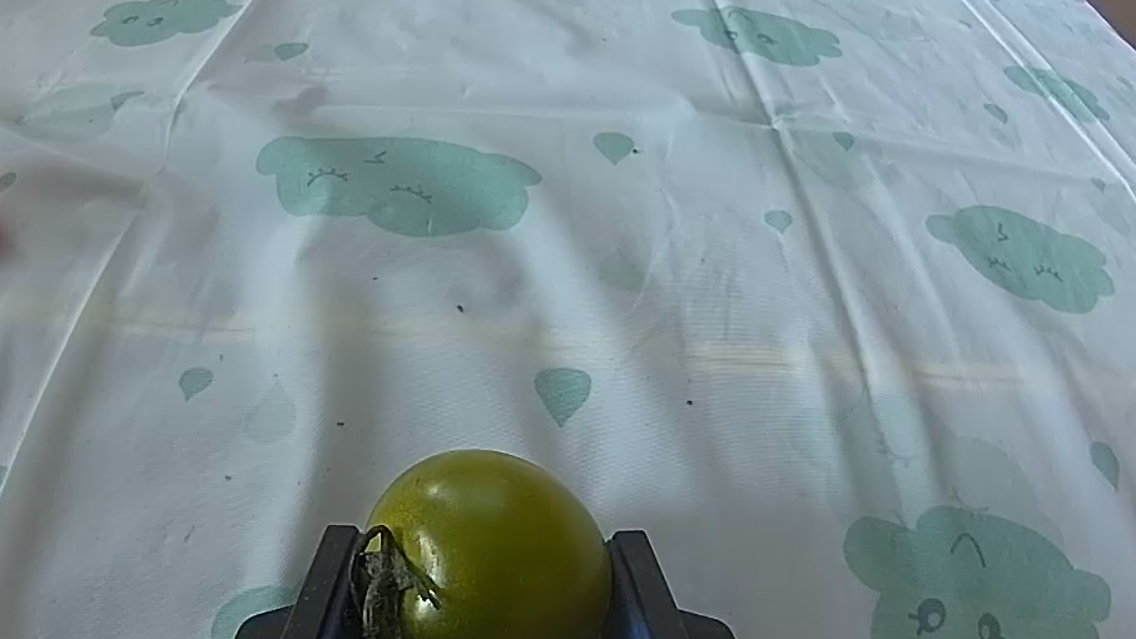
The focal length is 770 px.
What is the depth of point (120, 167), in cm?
20.0
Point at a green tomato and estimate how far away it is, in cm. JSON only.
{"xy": [487, 568], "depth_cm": 9.6}
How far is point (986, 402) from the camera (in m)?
0.152
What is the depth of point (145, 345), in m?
0.159
